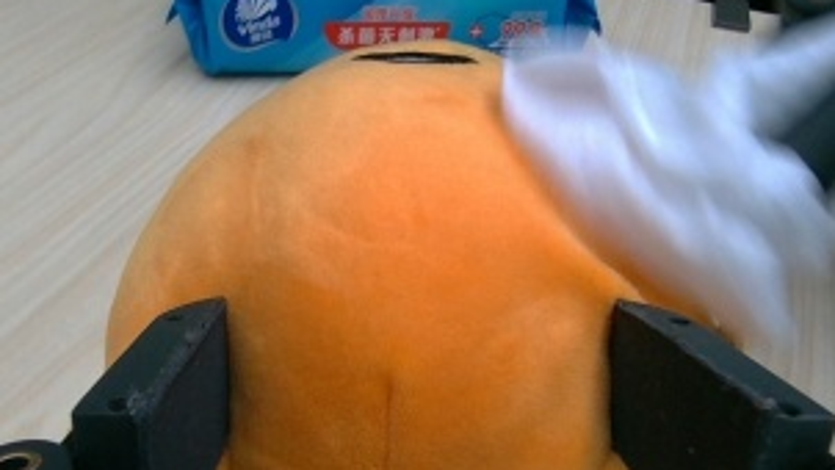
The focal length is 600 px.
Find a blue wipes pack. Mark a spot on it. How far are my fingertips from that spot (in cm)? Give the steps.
Where the fingertips would meet: pixel (416, 338), depth ≈ 11.4 cm
Blue wipes pack: pixel (272, 20), depth ≈ 28.3 cm
Ahead = object depth - fingertip depth = 28.3 - 11.4 = 16.9 cm
Right of the fingertips ≈ -5.3 cm
Down from the fingertips ≈ -13.9 cm
Straight-line distance = √(ahead² + right² + down²) = √(16.9² + (-5.3)² + (-13.9)²) = 22.5 cm
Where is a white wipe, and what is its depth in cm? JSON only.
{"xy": [692, 194], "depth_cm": 9.5}
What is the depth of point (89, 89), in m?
0.298
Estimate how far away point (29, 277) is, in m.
0.212
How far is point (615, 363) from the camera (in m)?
0.090
